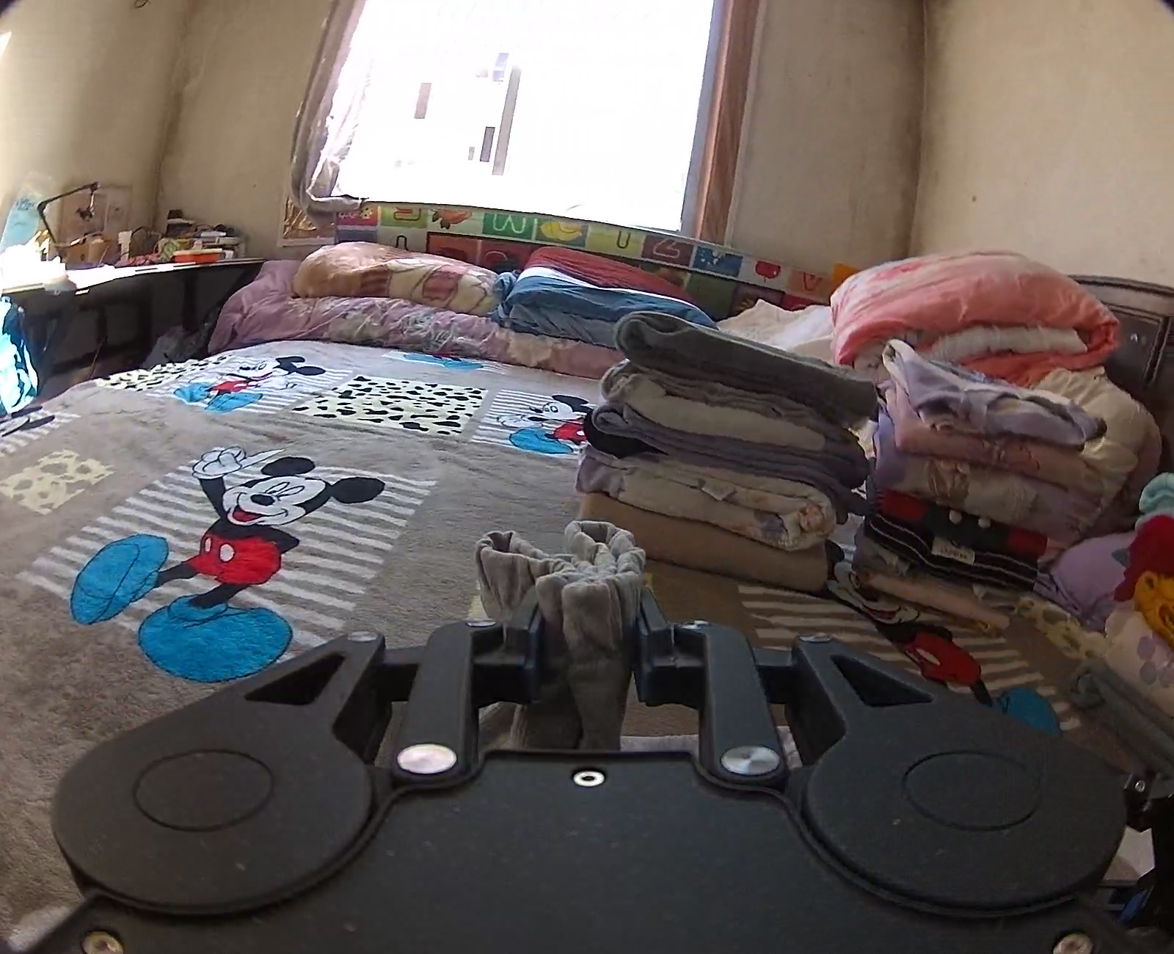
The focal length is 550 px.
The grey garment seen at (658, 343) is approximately 4.4 cm in width.
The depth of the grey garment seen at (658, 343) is 46.8 cm.
